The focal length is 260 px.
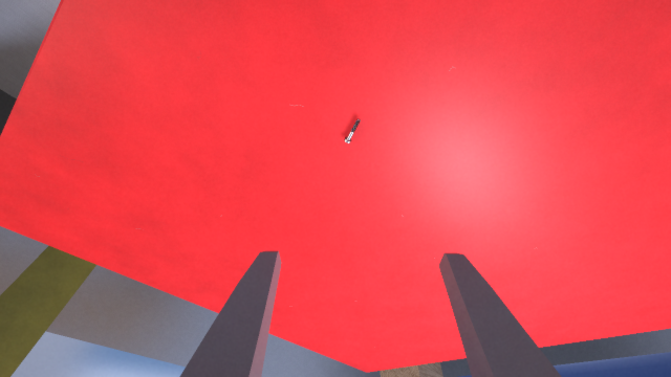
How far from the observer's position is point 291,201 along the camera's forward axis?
0.839ft

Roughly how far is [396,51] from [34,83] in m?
0.25

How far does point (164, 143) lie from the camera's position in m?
0.21

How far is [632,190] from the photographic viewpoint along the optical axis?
0.759 feet

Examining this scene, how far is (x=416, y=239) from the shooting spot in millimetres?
290

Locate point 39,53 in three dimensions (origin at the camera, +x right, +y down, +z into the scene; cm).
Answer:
(-19.0, -8.6, 16.9)

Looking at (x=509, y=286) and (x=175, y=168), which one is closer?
(x=175, y=168)

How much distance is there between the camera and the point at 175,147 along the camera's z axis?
8.50 inches

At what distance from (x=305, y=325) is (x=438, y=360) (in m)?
0.34

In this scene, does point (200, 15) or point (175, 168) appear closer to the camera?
point (200, 15)

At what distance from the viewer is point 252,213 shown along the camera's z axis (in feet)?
0.88

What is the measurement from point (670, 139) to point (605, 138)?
0.05m

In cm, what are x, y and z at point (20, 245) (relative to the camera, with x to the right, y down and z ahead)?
(-209.3, 38.0, 175.8)

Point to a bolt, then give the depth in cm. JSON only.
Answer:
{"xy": [353, 129], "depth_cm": 19.4}

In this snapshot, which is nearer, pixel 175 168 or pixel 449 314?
pixel 175 168

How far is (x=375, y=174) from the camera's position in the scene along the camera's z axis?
229mm

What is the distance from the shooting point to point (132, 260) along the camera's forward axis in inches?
13.43

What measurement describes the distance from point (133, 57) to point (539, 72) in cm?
25.7
